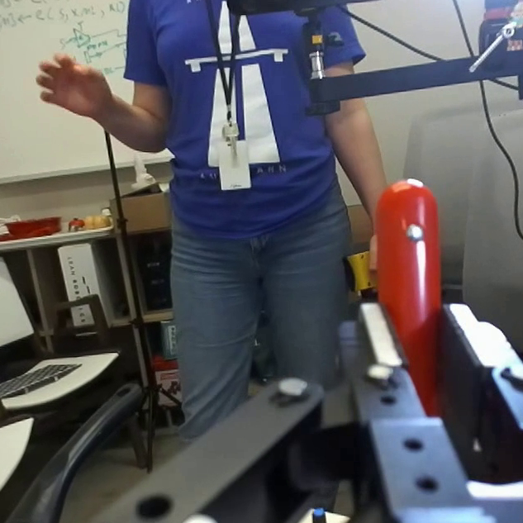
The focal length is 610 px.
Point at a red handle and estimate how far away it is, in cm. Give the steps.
Position in the image: (405, 219)
Edges: (379, 300), (440, 297)
Size in pixels = sqrt((440 - 379)^2 + (300 - 297)^2) = 61 px
Physical size ≈ 1.7 cm
Depth = focal length * physical size / size in pixels = 610 * 1.7 / 61 = 17.0 cm
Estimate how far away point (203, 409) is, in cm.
120.2
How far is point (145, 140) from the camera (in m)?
1.11
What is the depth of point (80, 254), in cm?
198.2
